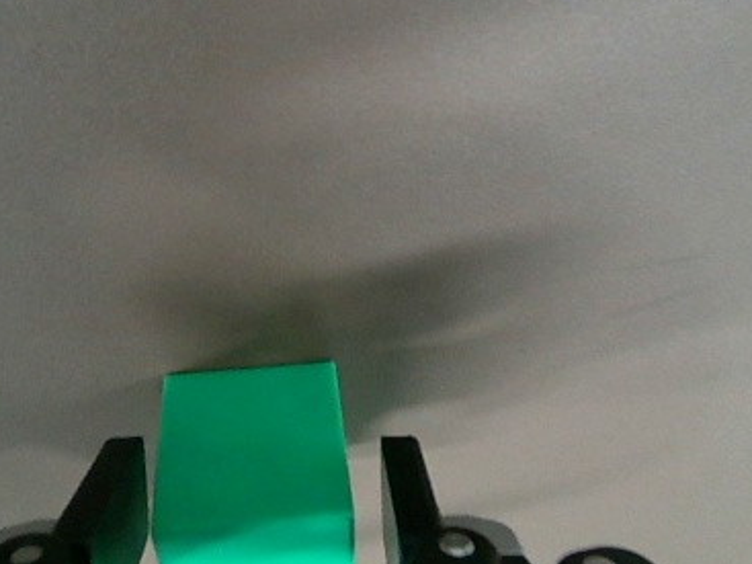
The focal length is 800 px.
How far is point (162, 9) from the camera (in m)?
0.118
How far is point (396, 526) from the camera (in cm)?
12.6
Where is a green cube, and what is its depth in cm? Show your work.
Location: (255, 489)
Endpoints: (152, 505), (352, 490)
Apparent span = √((352 - 152)² + (505 - 490)²) = 201 px
Actual span ≈ 3.5 cm
Distance = focal length × actual span / apparent span = 800 × 3.5 / 201 = 13.9 cm
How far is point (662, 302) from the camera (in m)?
0.161
